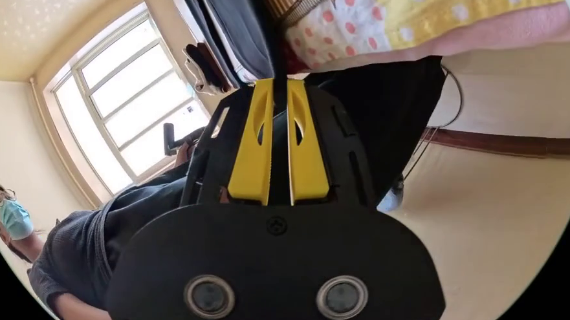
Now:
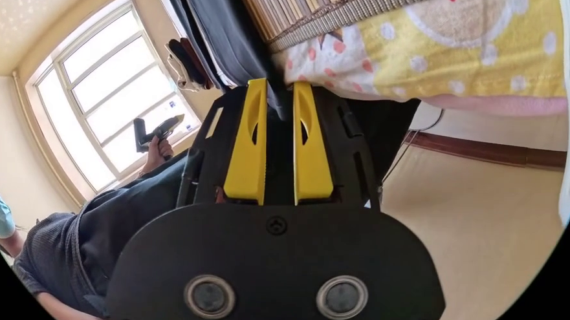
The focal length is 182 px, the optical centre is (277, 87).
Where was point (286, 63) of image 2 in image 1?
[305, 32]
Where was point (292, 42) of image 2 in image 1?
[306, 10]
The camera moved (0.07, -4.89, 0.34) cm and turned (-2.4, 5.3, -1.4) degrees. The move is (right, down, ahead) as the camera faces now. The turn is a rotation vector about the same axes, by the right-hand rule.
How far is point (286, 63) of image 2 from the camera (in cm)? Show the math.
Match in image 1: (305, 32)
Lens distortion: small
Corrected for the turn = (305, 32) rotated by (2.4, -5.3, 1.4) degrees = (290, 25)
Parallax in y = 25 - 63 = -38 px
Pixels from centre = 25 - 87 = -62 px
Depth = (focal length × move down - pixels from centre × move ahead) / parallax = (182 × (-4.89) - (-62) × 0.34) / (-38) = (-889.98 - (-21.08)) / (-38) = -868.9 / (-38) = 22.9 cm
